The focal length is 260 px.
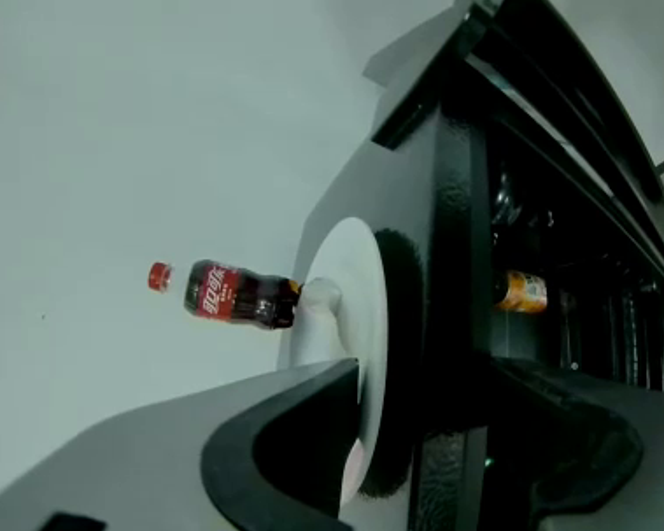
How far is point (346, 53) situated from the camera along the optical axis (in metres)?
0.39

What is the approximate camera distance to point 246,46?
1.299 feet

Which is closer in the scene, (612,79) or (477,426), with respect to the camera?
(477,426)

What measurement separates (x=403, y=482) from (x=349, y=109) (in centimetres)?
55.9

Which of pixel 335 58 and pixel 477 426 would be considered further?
pixel 335 58

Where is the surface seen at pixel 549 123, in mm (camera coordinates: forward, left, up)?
(117, -136, 93)

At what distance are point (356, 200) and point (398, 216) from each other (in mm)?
51

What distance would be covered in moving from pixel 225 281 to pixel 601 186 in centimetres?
37.8

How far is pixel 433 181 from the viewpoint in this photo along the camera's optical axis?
0.09 meters

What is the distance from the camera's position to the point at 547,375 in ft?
0.18

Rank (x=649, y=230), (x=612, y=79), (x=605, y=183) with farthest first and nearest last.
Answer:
(x=612, y=79), (x=649, y=230), (x=605, y=183)

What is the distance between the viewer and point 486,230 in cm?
9.2

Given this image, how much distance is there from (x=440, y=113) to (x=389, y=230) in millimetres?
59

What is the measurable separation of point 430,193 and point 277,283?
233mm

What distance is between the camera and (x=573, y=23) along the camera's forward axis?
215 millimetres

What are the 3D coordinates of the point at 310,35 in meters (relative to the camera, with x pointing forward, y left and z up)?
(0.370, 0.063, 0.382)

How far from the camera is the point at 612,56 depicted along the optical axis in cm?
22.2

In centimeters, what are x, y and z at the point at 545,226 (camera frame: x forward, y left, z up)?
(19.4, -19.9, 3.4)

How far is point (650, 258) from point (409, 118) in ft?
1.57

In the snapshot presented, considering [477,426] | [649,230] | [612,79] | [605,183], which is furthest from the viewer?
[612,79]

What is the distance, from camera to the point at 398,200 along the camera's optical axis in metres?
0.11

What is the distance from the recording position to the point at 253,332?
0.31 m

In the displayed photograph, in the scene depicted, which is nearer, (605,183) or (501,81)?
(501,81)
